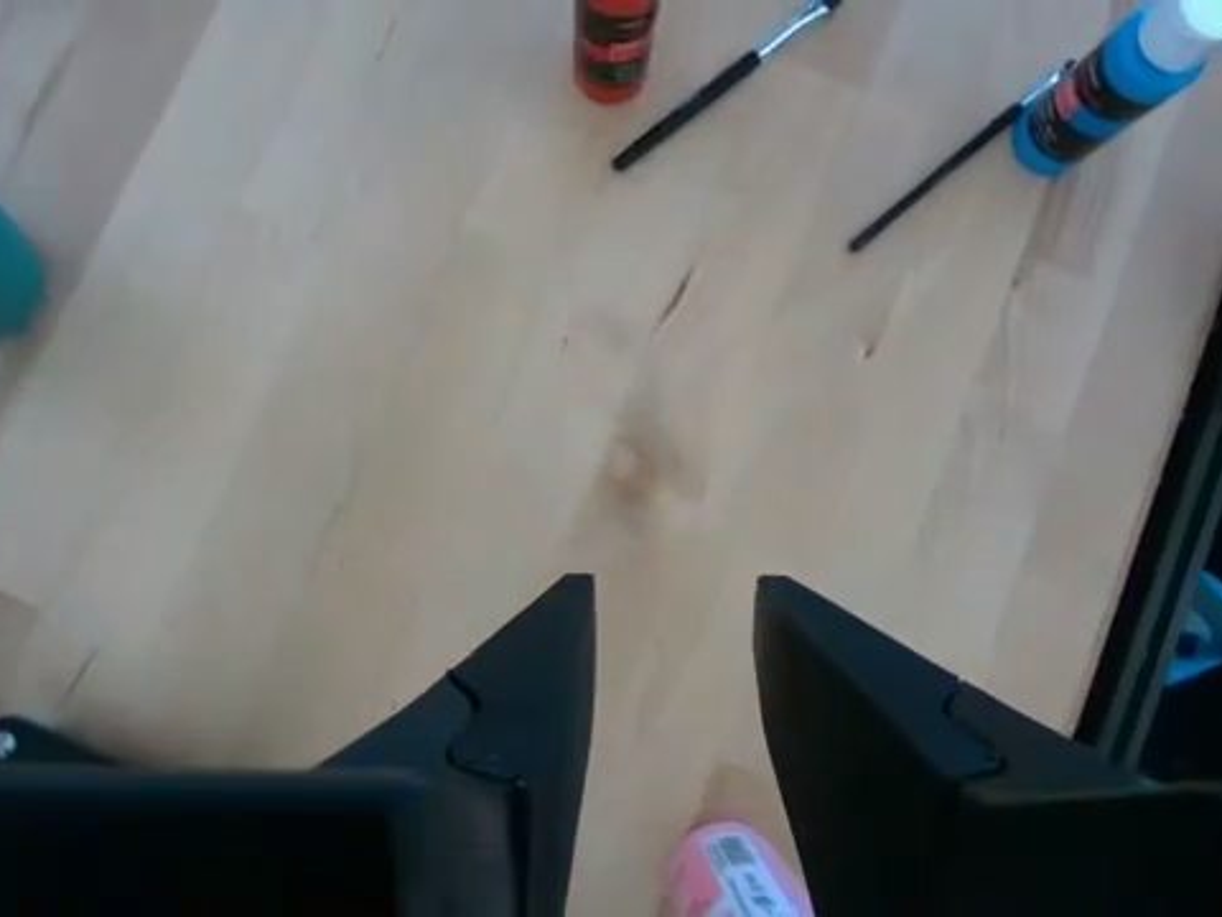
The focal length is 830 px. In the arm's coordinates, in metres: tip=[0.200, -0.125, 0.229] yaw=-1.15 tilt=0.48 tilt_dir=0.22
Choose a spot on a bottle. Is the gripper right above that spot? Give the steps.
Bottle: pixel (742, 874)
Going straight down, the gripper lands at: (563, 578)
Gap right in the image ≈ 0.060 m
Gap up in the image ≈ -0.103 m
Image right, in the arm's axes = (cos(yaw), sin(yaw)) = (cos(-1.15), sin(-1.15)) = (0.408, -0.913)
Image up, in the arm's axes = (-sin(yaw), cos(yaw)) = (0.913, 0.408)
Move = gap right × image right + gap up × image up = 0.060 × (0.408, -0.913) + (-0.103) × (0.913, 0.408) = (-0.070, -0.097) m
Goal = tip + move = (0.200, -0.125) + (-0.070, -0.097) = (0.130, -0.222) m
Distance to move = √((-0.070)² + (-0.097)²) = 0.120 m
Lined up (within 0.02 m)? 0.120 ≥ 0.02, so no
